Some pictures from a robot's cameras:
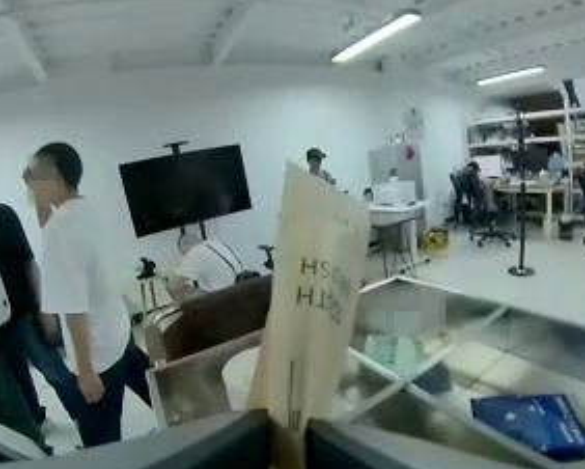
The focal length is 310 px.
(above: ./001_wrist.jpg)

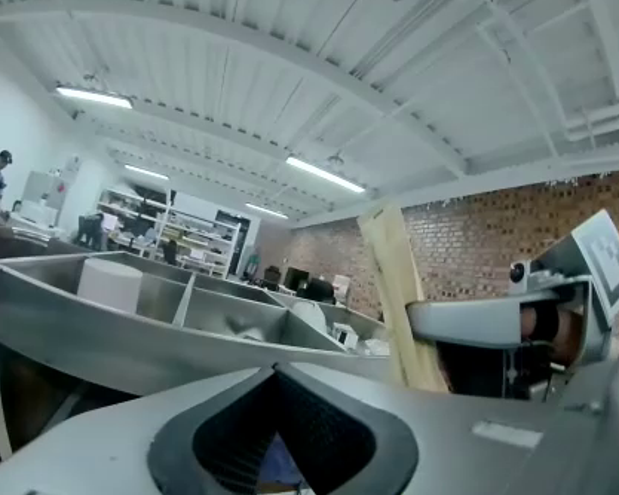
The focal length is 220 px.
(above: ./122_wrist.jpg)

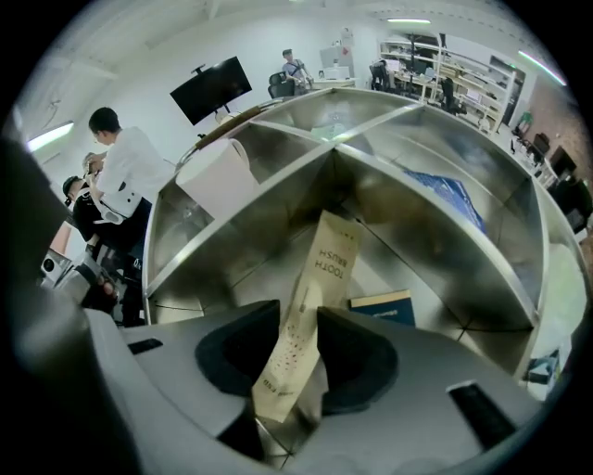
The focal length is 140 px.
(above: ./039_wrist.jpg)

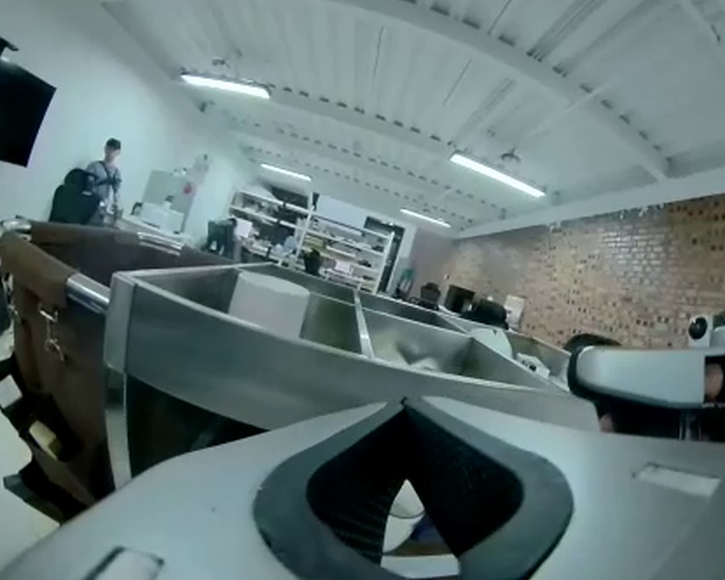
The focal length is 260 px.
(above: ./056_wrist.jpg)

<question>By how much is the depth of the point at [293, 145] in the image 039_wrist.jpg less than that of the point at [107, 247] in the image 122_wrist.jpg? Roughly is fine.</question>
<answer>2.8 meters</answer>
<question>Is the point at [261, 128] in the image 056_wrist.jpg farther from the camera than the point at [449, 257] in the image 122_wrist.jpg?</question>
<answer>yep</answer>
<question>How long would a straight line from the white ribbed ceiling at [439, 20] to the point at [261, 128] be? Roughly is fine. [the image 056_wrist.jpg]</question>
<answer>3.5 meters</answer>
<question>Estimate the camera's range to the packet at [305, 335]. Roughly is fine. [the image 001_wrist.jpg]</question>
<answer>0.1 meters</answer>
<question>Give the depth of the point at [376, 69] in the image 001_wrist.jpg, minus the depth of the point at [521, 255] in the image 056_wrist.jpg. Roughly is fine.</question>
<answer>0.7 meters</answer>
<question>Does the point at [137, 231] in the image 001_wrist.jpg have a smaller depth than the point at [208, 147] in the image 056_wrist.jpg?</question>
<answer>yep</answer>
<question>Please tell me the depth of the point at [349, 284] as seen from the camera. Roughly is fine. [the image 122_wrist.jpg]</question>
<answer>3.5 meters</answer>
